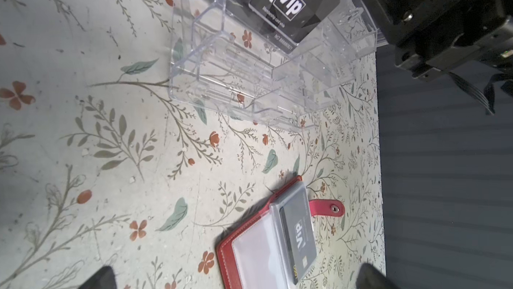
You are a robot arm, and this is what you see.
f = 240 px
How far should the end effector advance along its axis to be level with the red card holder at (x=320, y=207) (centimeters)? The red card holder at (x=320, y=207) is 18.5 cm ahead.
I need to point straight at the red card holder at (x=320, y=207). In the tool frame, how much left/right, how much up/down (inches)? In the gripper frame, pointing the fingers straight at the red card holder at (x=320, y=207) calls for a shift of 4.4 in right and 5.2 in down.
